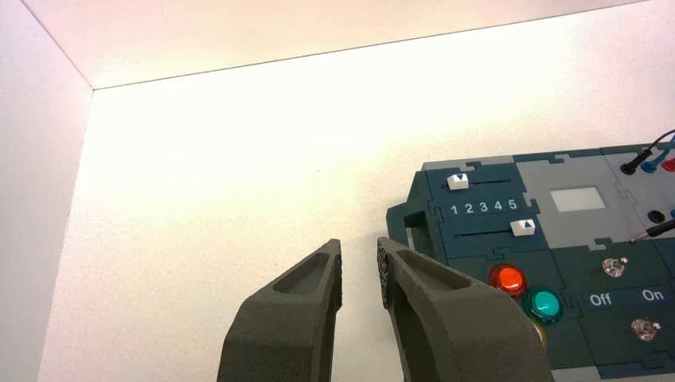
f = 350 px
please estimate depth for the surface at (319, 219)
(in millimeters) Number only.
444

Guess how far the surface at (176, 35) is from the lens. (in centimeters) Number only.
52.4

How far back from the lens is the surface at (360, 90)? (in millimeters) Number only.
552

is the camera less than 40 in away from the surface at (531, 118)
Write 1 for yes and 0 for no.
1

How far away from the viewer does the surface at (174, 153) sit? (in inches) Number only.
19.7

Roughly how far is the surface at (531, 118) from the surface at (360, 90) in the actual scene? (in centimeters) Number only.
26.0

